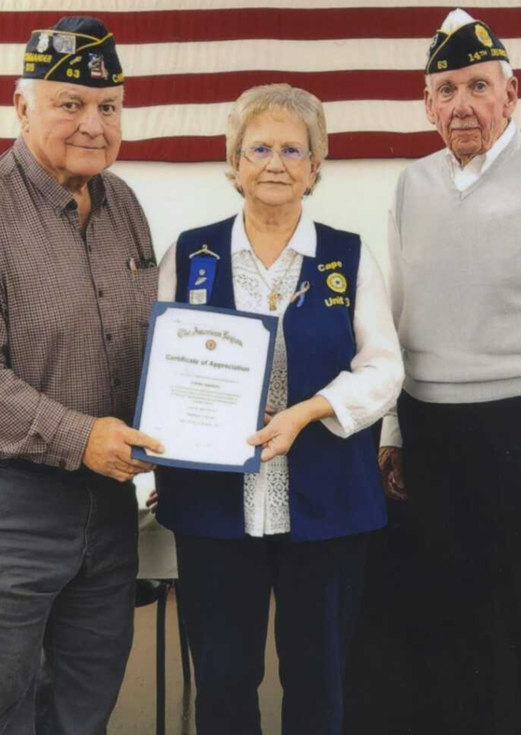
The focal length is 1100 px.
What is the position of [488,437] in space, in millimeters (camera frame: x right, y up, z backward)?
(484, -148, -2318)

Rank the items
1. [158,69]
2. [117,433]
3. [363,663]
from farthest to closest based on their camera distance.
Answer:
1. [158,69]
2. [363,663]
3. [117,433]

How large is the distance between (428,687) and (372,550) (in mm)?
413

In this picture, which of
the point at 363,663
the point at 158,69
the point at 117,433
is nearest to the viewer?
the point at 117,433

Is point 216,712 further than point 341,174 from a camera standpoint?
No

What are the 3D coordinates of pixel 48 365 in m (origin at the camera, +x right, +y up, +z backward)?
(-0.40, 0.00, -2.10)

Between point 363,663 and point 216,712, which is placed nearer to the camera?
point 216,712

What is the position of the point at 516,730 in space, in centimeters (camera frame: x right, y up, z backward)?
(67, -95, -285)

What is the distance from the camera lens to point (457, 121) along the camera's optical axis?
2347 millimetres

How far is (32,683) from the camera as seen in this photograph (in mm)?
2208

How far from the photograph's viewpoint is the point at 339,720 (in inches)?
90.1

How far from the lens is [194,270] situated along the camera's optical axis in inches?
87.1

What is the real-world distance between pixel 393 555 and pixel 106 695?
2.57 ft

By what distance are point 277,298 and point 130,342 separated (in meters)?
0.30

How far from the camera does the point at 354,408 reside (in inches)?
83.0

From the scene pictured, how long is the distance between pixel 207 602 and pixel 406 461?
0.59 m

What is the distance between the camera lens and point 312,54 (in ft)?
15.3

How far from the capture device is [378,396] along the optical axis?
214 centimetres

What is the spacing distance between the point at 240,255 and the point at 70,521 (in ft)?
2.07

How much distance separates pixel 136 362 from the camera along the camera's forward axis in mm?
2206

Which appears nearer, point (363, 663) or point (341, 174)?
point (363, 663)

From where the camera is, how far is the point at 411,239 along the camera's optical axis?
244 cm

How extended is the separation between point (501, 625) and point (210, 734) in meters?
0.91
